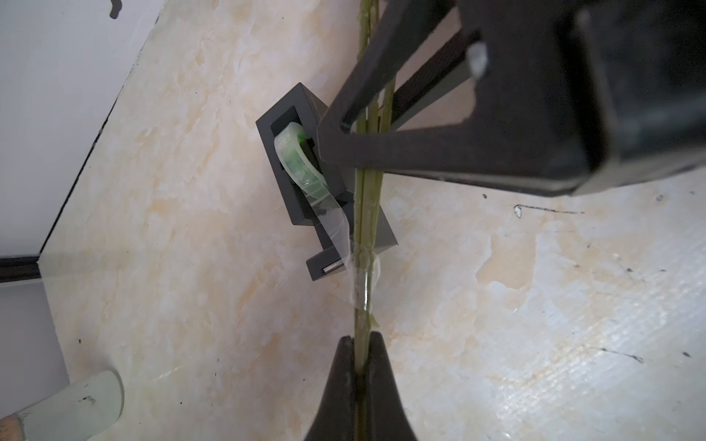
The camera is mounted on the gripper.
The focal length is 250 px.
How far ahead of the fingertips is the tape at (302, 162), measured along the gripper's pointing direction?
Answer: 0.075 metres.
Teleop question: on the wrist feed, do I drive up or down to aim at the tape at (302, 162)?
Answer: Up.
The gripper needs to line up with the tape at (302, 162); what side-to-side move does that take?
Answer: 0.030 metres left.
